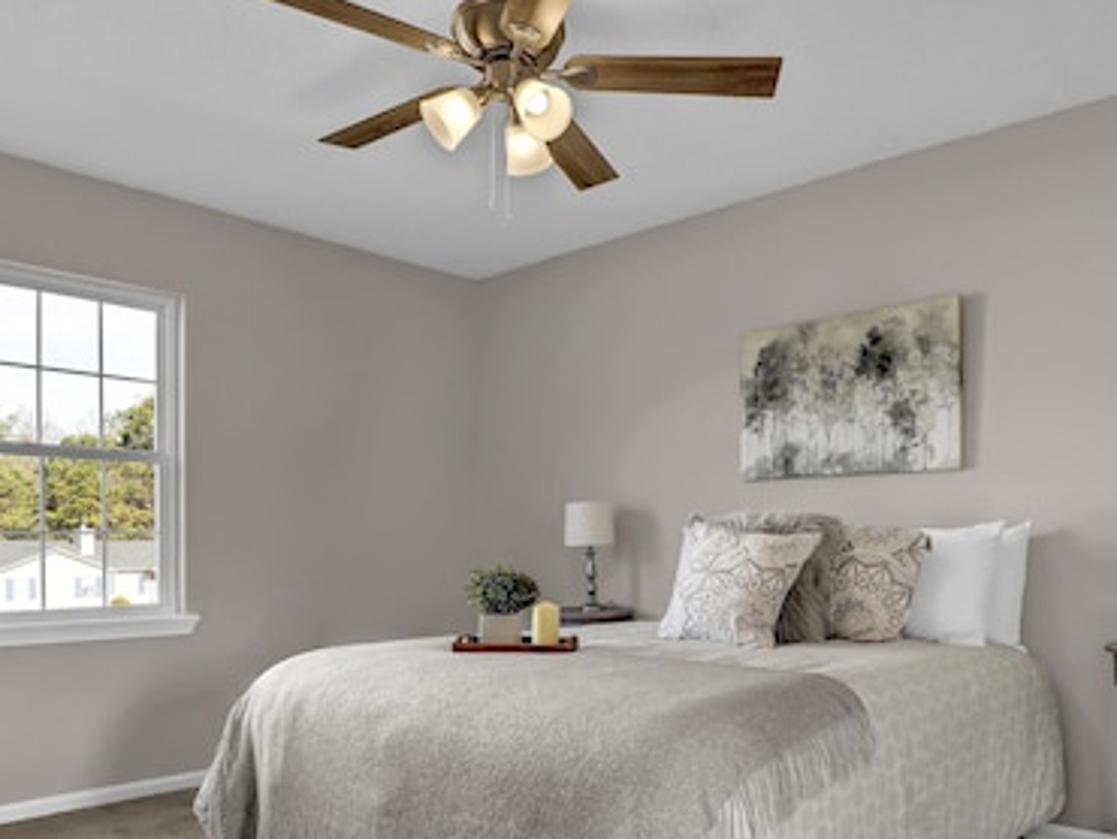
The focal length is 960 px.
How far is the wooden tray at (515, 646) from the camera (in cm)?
277.3
